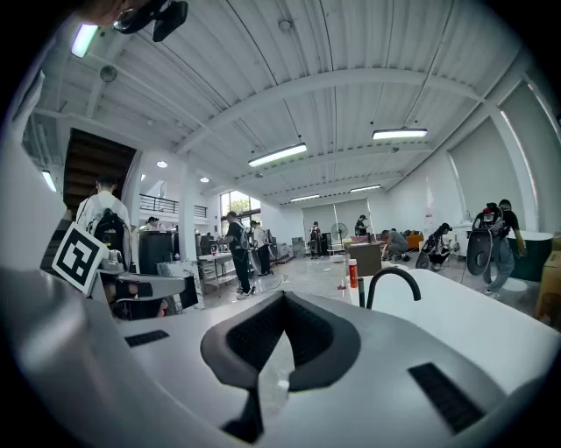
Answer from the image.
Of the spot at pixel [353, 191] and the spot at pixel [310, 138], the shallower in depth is the spot at pixel [310, 138].
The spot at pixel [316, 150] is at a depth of 3.51 metres.
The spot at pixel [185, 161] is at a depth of 2.81 metres.
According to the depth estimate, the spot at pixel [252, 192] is 5.74 metres from the camera.
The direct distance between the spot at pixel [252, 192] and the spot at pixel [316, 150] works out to 3.26 metres.
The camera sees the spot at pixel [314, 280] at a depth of 3.38 metres.
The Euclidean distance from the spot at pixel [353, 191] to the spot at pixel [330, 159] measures 2.88 metres.
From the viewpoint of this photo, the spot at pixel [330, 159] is 3.62 metres away.
